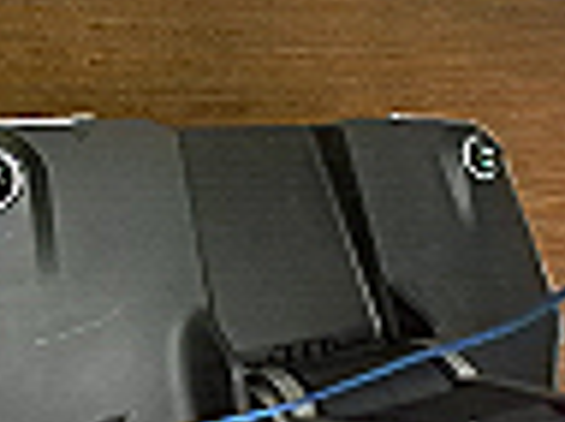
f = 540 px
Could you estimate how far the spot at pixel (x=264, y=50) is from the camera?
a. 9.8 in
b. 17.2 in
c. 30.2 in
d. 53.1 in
c.
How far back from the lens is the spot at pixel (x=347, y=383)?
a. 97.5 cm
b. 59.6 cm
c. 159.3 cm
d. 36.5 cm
d.
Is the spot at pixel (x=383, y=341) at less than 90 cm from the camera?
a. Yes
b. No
a.
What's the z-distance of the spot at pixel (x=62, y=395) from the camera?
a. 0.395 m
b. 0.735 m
a.
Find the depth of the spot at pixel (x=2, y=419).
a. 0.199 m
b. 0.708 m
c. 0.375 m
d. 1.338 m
c.
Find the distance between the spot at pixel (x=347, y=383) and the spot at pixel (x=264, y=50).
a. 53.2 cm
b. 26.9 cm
a.
